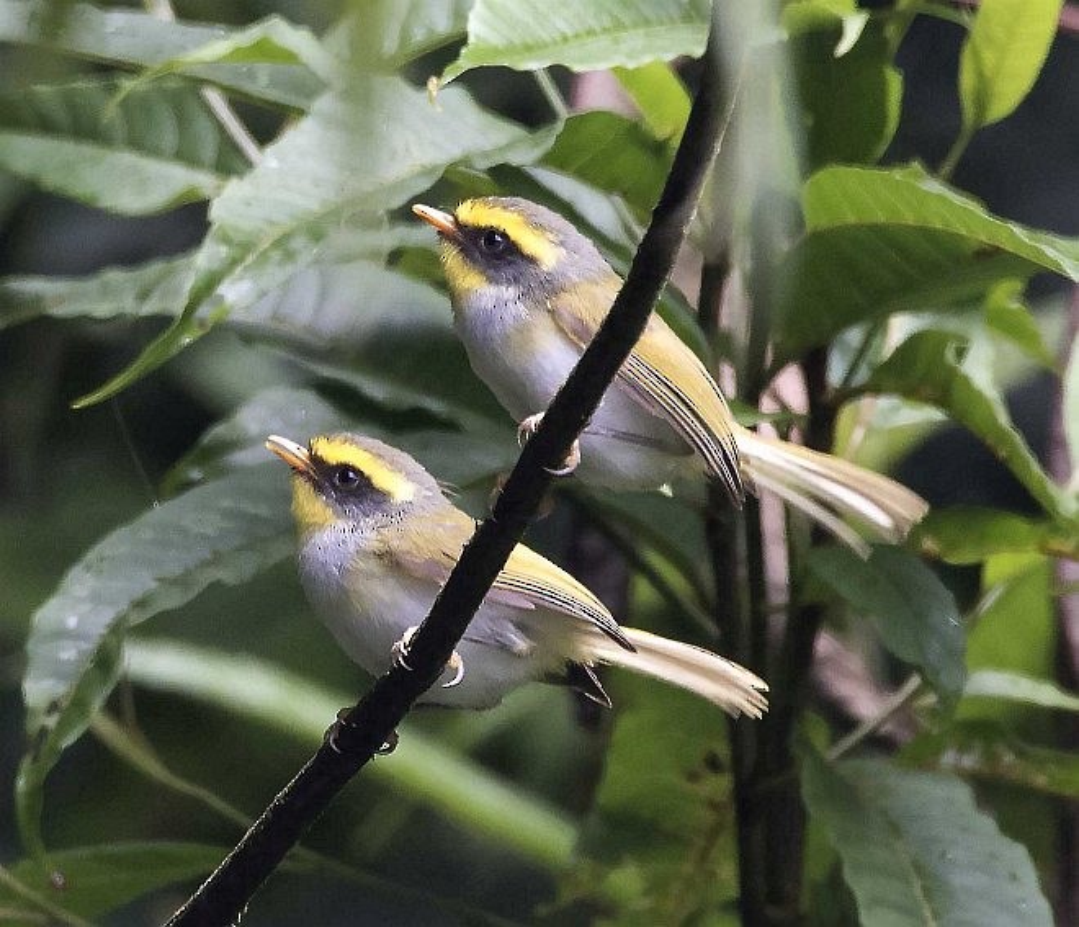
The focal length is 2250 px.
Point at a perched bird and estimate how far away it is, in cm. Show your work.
Pixel: (648, 398)
Opposite edges: (417, 211), (893, 540)
Apparent size = sqrt((893 - 417)**2 + (540 - 211)**2) = 579 px
Actual size ~ 9.7 cm
Distance = focal length * actual size / apparent size = 2250 * 9.7 / 579 = 37.7 cm
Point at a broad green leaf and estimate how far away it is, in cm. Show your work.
Pixel: (326, 190)
Opposite edges: (77, 403), (466, 95)
Apparent size = sqrt((466 - 77)**2 + (403 - 95)**2) = 496 px
Actual size ~ 8.4 cm
Distance = focal length * actual size / apparent size = 2250 * 8.4 / 496 = 38.1 cm
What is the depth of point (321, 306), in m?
0.52
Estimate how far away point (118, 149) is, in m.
0.51
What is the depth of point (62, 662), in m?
0.40
